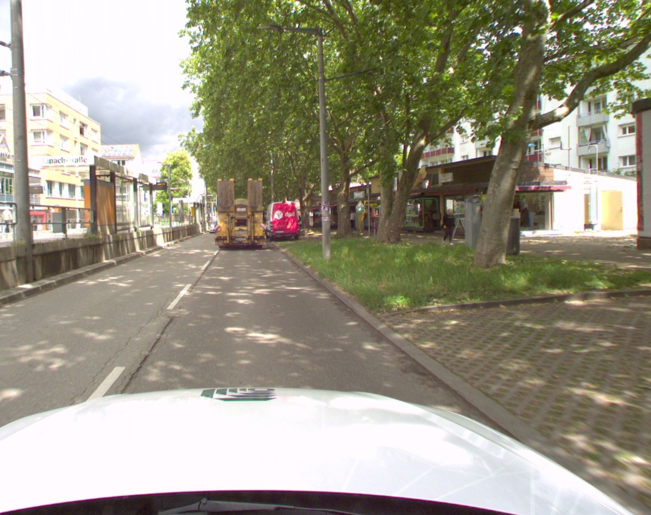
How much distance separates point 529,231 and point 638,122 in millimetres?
9587

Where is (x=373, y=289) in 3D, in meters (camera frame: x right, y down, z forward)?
(0.73, 0.52, 8.28)

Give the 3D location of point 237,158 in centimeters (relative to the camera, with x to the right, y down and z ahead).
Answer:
(-709, -760, 3409)

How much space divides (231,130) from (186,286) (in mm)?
27450

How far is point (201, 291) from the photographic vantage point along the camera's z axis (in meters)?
9.54

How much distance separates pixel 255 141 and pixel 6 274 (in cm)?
2533

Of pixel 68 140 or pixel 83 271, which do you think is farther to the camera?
pixel 68 140

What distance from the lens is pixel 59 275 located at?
1032 centimetres

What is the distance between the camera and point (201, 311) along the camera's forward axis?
7.40m

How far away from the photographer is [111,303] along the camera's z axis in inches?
305

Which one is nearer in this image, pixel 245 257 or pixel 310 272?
pixel 310 272

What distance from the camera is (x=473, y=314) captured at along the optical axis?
7210 millimetres

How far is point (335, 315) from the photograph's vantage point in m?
7.46

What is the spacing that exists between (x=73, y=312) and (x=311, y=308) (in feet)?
13.2

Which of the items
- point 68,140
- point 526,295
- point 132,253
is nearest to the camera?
point 526,295

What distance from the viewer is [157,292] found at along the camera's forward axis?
9214mm

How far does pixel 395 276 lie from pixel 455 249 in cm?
485

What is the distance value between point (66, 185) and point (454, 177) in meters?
42.8

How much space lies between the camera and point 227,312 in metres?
7.43

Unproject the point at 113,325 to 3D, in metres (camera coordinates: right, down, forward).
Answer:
(-3.14, 1.00, 6.24)

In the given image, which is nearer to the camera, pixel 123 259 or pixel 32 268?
pixel 32 268

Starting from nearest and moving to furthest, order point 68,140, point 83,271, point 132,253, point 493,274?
point 493,274
point 83,271
point 132,253
point 68,140

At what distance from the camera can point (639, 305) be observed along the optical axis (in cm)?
740
